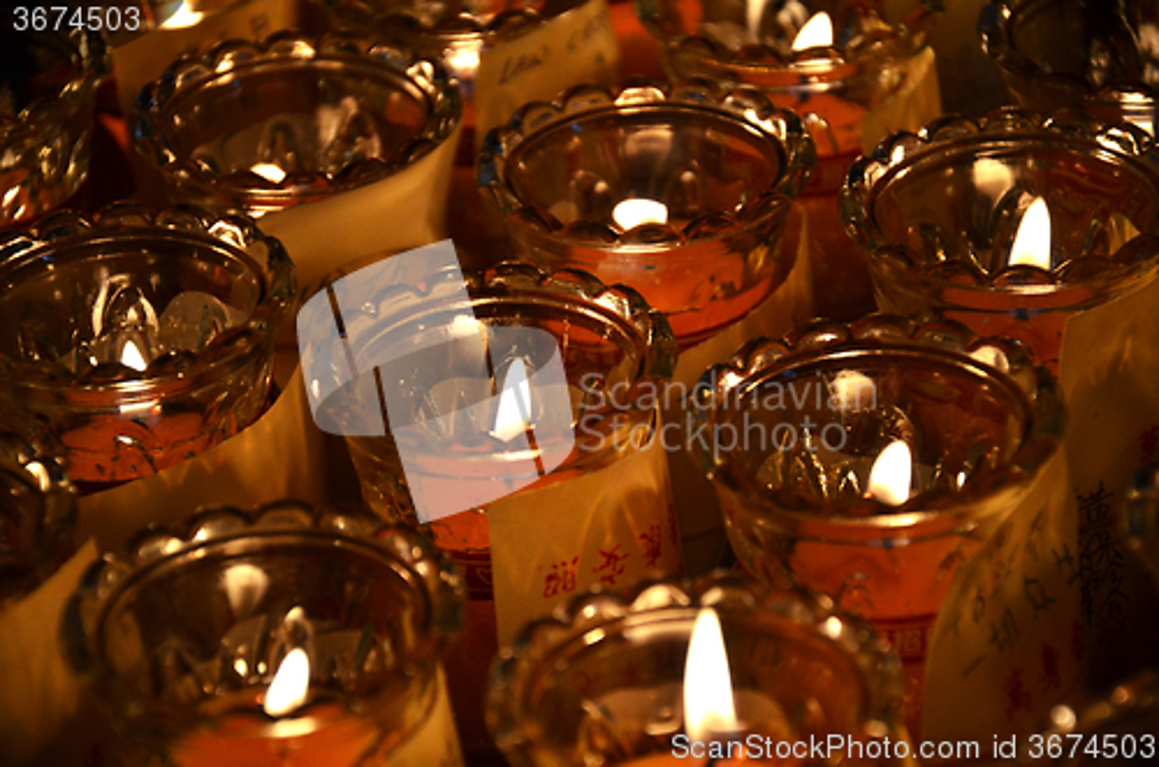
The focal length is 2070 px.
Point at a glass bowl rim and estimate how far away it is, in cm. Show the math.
Location: (650, 103)
Endpoints: (478, 167), (814, 149)
Span in the image = √((814 - 478)² + (167 - 149)²) = 336 px
True span ≈ 7.1 cm
Depth = focal length · true span / span in the image = 2070 · 7.1 / 336 = 43.7 cm
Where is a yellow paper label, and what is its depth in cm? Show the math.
Location: (582, 536)
Endpoints: (494, 587), (668, 487)
Span in the image = √((668 - 494)² + (587 - 487)²) = 201 px
True span ≈ 3.6 cm
Depth = focal length · true span / span in the image = 2070 · 3.6 / 201 = 37.1 cm
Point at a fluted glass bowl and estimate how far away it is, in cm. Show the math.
Location: (476, 367)
Endpoints: (309, 385), (671, 362)
Span in the image = √((671 - 309)² + (385 - 362)²) = 363 px
True span ≈ 7.0 cm
Depth = focal length · true span / span in the image = 2070 · 7.0 / 363 = 39.9 cm
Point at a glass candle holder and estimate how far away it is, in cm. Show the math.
Location: (875, 462)
Endpoints: (717, 480), (1060, 439)
Span in the image = √((1060 - 717)² + (480 - 439)²) = 345 px
True span ≈ 6.1 cm
Depth = focal length · true span / span in the image = 2070 · 6.1 / 345 = 36.6 cm
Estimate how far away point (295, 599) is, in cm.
35.3
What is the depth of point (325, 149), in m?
0.481
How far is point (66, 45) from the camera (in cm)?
48.0
